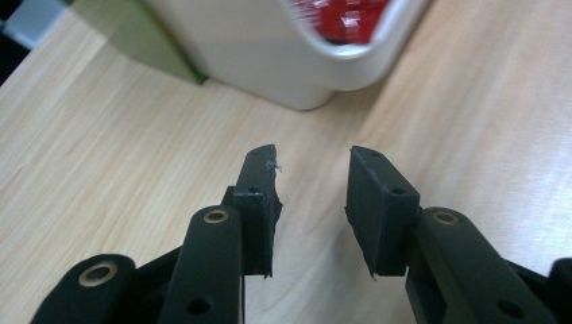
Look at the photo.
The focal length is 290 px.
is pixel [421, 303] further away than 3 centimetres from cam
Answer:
yes
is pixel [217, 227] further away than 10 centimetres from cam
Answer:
no
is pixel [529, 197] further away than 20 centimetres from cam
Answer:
no
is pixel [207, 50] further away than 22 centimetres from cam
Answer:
no
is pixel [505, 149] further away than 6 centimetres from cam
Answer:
yes
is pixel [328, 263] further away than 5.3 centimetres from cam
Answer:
yes
